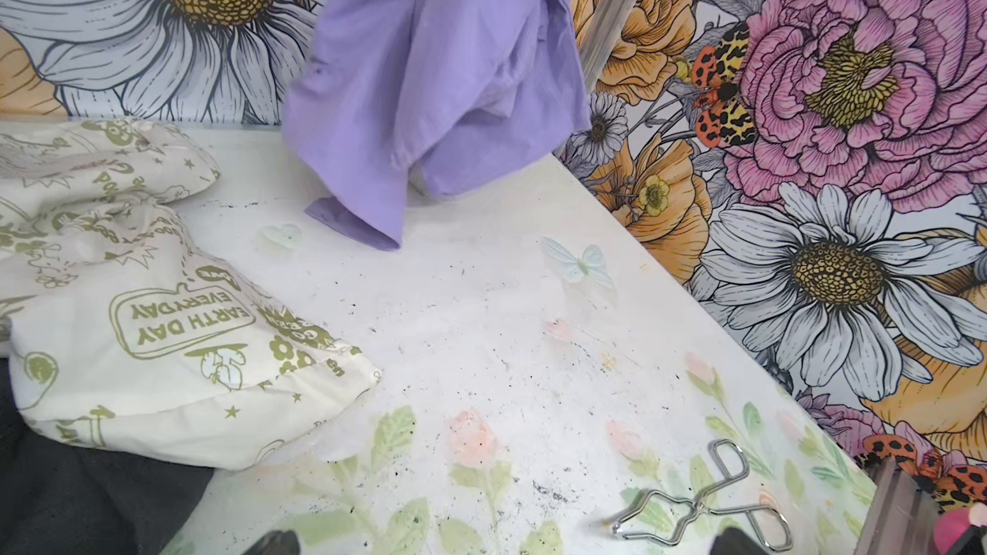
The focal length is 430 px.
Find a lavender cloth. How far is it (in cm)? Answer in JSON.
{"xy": [442, 79], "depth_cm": 34.0}
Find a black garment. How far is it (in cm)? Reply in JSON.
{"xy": [44, 524], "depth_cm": 19.9}
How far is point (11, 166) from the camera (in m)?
0.28
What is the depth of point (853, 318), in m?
0.58
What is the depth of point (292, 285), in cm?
38.1
